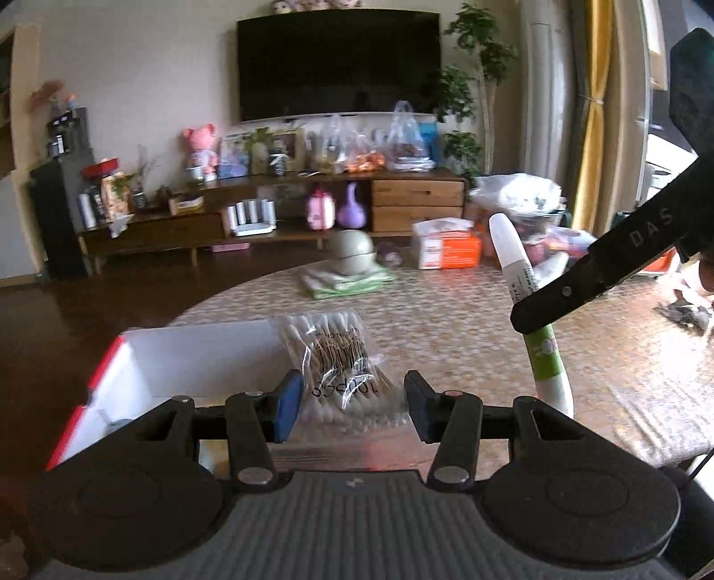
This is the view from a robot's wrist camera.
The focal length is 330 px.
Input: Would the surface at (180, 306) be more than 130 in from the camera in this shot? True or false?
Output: false
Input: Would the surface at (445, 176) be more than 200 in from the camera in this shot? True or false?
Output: false
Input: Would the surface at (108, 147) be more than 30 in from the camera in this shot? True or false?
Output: true
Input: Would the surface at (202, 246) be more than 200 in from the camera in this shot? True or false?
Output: false
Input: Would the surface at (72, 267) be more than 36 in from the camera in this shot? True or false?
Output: true
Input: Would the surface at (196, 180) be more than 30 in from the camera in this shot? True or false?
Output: true
